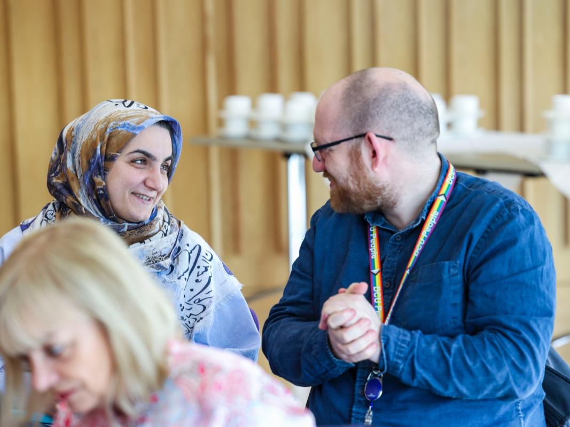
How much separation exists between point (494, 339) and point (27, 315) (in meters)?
1.43

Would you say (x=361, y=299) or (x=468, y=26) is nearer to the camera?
(x=361, y=299)

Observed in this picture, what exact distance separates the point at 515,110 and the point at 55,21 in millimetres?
3116

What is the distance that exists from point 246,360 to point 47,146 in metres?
9.06

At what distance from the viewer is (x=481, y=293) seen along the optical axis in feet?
11.1

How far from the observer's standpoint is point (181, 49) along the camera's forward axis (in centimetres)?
1109

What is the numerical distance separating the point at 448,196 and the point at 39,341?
5.78 ft

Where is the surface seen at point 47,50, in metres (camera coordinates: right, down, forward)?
(-1.59, -1.09, 11.09)

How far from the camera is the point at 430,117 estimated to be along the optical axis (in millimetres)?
3802

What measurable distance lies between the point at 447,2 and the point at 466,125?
68.5 inches

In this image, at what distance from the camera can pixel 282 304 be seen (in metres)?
4.04

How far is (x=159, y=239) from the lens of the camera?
451 centimetres

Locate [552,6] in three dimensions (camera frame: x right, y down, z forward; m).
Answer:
(1.73, -1.34, 10.72)

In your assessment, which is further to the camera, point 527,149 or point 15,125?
point 15,125

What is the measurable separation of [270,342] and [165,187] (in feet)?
2.52

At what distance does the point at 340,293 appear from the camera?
3371 millimetres

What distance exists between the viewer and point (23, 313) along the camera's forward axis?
2.06 metres

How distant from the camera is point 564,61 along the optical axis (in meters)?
10.7

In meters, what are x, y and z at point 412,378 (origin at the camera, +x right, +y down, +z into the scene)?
(0.25, 0.33, 3.31)

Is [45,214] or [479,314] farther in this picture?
[45,214]

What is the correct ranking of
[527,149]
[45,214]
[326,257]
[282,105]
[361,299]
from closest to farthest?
[361,299] → [326,257] → [45,214] → [527,149] → [282,105]

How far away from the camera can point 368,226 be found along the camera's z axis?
12.7 ft

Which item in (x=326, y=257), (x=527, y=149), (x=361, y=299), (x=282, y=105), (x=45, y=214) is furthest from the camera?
(x=282, y=105)
